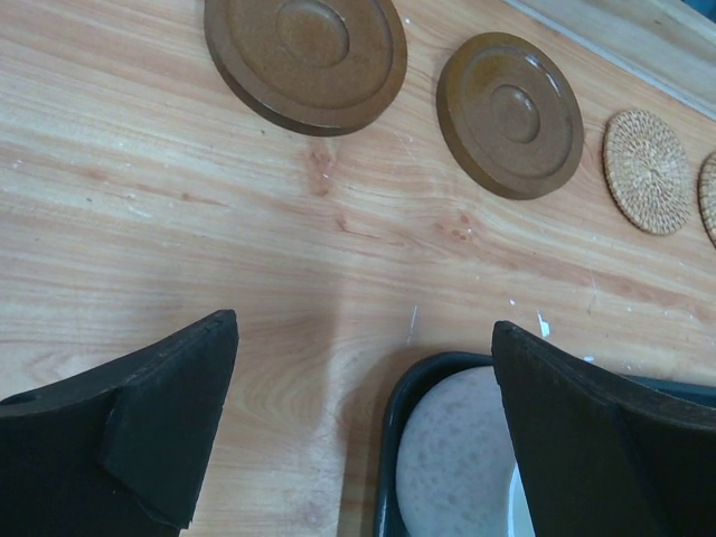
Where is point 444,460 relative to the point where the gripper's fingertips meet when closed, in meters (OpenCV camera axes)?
(0.031, 0.053, 0.017)

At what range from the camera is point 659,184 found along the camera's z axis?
32.8 centimetres

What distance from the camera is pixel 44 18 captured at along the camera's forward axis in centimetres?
18.8

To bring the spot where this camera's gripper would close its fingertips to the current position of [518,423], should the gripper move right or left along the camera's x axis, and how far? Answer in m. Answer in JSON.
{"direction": "right", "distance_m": 0.044}

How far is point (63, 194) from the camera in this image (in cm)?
18.1

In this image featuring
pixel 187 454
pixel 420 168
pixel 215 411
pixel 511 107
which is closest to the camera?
pixel 187 454

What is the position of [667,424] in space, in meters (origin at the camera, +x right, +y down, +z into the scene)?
(0.045, 0.023, 0.064)

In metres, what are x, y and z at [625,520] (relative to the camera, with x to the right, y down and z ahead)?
(0.044, 0.042, 0.073)

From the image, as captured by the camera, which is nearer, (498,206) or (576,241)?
(498,206)

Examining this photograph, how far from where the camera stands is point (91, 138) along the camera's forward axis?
188mm

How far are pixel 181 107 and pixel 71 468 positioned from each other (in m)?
0.181

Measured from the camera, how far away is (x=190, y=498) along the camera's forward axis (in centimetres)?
11.3

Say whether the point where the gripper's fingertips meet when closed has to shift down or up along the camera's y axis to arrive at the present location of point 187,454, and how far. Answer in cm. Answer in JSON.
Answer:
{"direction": "down", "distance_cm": 2.8}

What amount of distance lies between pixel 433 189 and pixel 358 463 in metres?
0.154

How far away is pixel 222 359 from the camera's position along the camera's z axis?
135mm

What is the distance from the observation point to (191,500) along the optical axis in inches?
4.49

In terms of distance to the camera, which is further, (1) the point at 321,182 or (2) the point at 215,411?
(1) the point at 321,182

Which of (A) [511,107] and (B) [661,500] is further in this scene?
(A) [511,107]

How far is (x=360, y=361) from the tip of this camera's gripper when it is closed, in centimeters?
7.7

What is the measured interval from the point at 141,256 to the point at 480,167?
0.187 metres

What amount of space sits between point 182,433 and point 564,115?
29.5cm

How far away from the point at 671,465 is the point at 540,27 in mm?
333

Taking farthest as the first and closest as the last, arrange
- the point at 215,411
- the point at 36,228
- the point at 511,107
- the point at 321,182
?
the point at 511,107
the point at 321,182
the point at 36,228
the point at 215,411

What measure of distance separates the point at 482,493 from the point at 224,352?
0.329 ft

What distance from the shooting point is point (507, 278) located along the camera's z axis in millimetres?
266

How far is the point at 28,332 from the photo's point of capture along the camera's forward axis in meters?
0.169

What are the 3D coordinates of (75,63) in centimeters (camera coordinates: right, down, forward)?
(-12.8, -9.2, 19.0)
